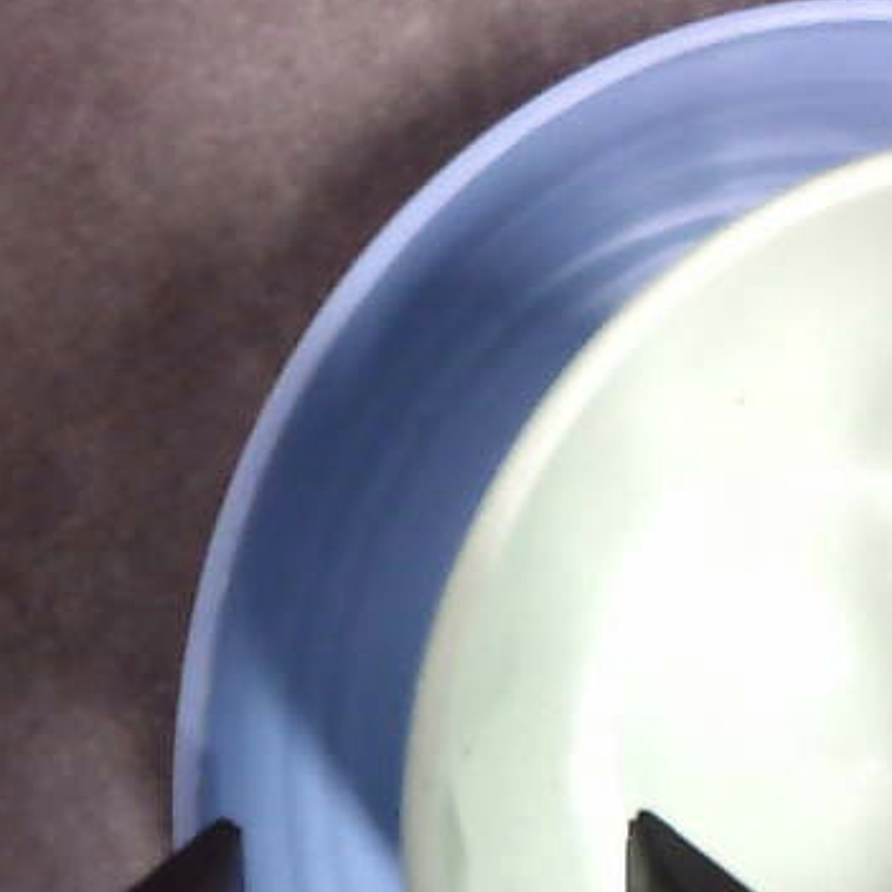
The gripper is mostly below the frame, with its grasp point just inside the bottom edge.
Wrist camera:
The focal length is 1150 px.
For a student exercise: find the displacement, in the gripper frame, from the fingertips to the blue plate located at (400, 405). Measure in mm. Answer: 6 to the left; 39 up; 41 forward
